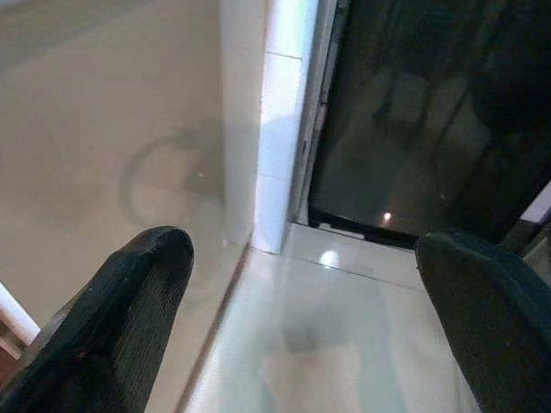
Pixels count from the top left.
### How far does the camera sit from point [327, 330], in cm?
about 86.2 centimetres

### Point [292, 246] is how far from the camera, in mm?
about 981 millimetres

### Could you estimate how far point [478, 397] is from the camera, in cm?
about 7.5 centimetres

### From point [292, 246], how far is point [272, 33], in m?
about 0.540 metres

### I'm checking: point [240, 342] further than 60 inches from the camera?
no

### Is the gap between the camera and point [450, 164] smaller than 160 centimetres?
yes

